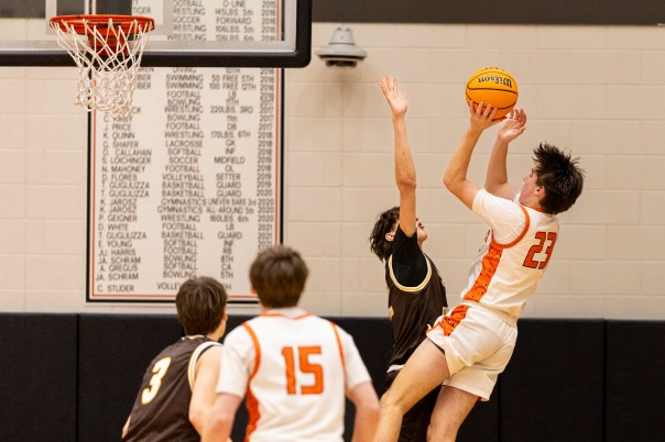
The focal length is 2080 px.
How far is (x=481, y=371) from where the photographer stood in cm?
1040

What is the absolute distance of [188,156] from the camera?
43.1 feet

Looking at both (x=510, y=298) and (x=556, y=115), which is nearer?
(x=510, y=298)

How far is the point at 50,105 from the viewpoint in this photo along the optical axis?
43.6 ft

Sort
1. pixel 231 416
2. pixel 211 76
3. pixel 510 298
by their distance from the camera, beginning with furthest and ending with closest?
pixel 211 76 → pixel 510 298 → pixel 231 416

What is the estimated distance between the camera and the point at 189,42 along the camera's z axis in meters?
10.8

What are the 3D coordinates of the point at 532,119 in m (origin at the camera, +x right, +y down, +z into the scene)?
(1.27, -0.65, 13.19)

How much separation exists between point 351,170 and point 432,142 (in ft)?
1.78

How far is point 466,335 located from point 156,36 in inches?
89.1

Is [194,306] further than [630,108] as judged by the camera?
No

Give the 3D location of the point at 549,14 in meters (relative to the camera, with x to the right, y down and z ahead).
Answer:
(1.38, -1.31, 13.22)

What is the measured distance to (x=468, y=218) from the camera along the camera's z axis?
1323 centimetres

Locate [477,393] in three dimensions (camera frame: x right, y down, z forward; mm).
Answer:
(723, 860, 10375)

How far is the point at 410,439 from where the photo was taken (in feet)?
34.7

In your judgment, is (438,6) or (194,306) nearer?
(194,306)

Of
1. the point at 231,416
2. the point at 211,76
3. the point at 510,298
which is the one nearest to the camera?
the point at 231,416

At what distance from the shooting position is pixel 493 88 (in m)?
10.2

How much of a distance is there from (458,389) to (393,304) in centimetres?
54

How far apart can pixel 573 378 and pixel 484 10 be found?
7.88ft

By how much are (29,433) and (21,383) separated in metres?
0.33

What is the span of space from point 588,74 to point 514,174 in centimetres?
80

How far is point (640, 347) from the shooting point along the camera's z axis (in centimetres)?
1310

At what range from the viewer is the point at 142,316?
13.1m
